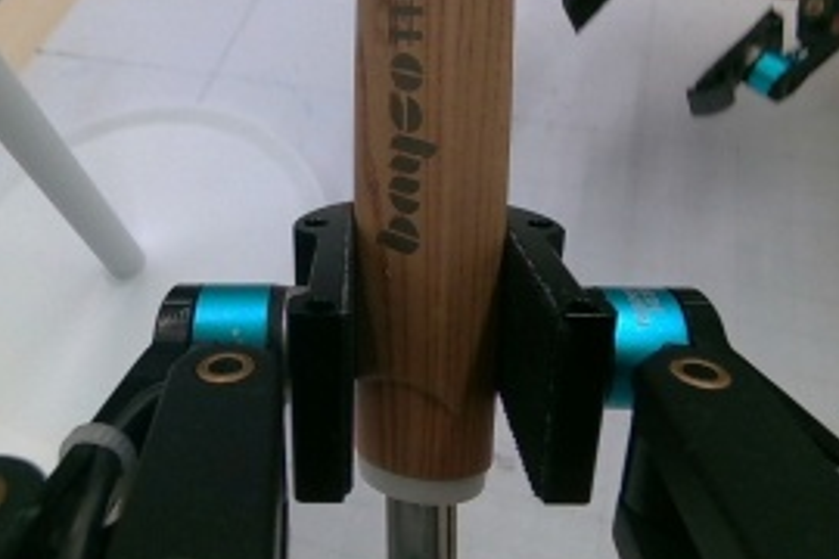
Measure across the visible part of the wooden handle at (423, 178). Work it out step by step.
Real size ≈ 1.9 cm
Opposite edges: (357, 177), (503, 180)
Size in the image = √((503 − 357)² + (180 − 177)²) = 146 px
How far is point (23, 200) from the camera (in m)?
0.365
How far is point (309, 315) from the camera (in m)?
0.073
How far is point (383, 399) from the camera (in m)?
0.088
